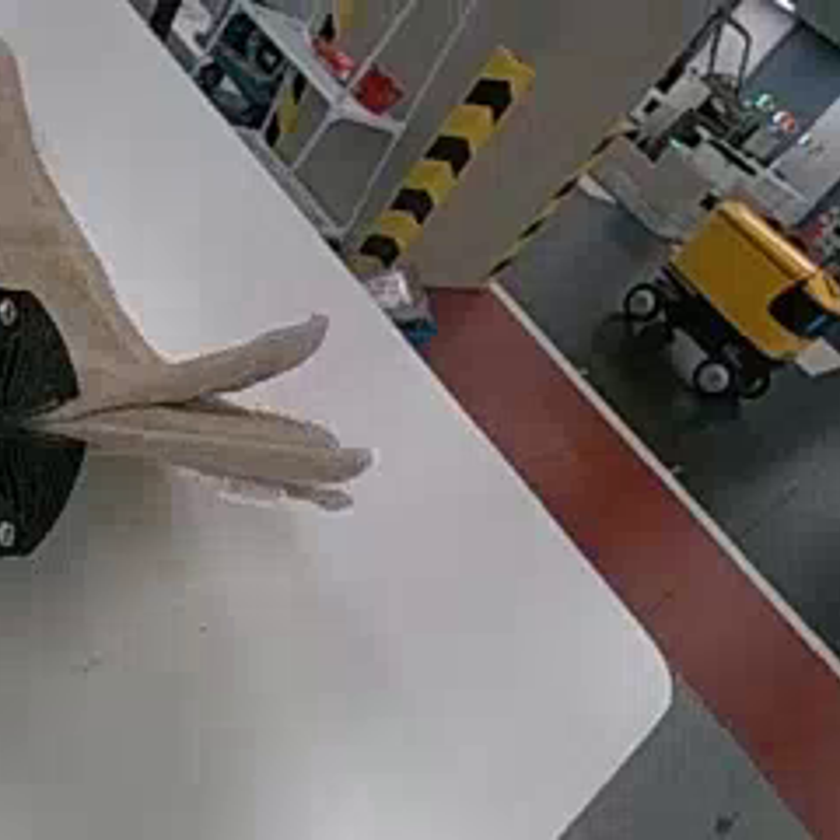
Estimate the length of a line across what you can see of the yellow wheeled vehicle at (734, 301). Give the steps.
Actual size ≈ 74.8 cm
Endpoints: (683, 246), (789, 361)
Size in the image = √((789 − 683)² + (361 − 246)²) = 156 px
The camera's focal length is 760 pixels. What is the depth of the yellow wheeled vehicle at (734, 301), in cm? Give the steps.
Depth = focal length × actual size ÷ size in the image = 760 × 74.8 ÷ 156 = 364.4 cm
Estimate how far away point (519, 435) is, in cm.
240.6
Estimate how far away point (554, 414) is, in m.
2.65
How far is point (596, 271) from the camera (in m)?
4.32
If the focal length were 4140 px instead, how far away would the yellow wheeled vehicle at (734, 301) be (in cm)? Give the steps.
Depth = focal length × actual size ÷ size in the image = 4140 × 74.8 ÷ 156 = 1985.1 cm
